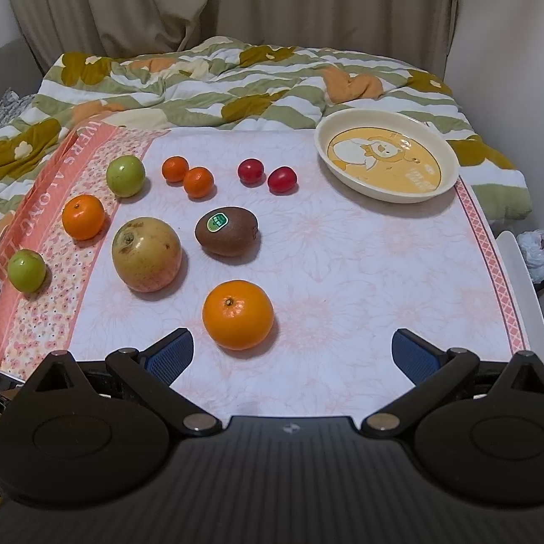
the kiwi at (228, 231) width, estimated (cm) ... 6.3
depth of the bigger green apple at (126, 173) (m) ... 0.338
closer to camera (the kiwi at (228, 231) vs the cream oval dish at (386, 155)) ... kiwi
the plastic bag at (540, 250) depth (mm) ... 647
